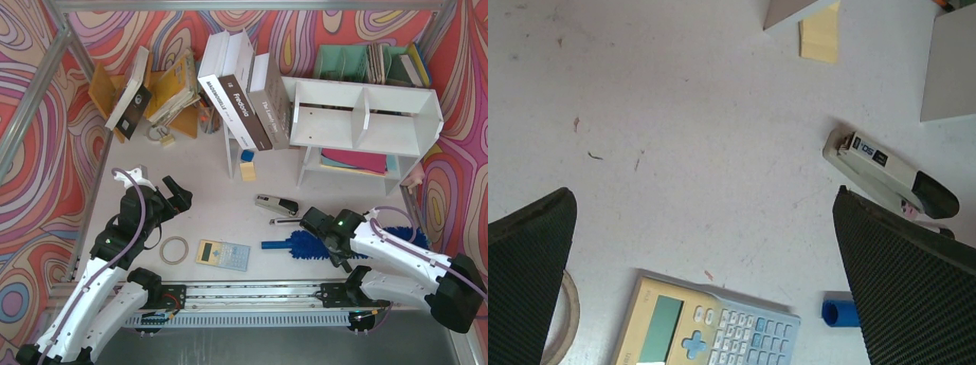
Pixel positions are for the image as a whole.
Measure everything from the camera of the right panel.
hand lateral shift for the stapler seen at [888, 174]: right: 7.1 inches
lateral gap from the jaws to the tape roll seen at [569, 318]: left: 3.8 inches
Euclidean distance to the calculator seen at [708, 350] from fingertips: 9.1 inches
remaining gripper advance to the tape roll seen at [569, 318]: 0.5 inches
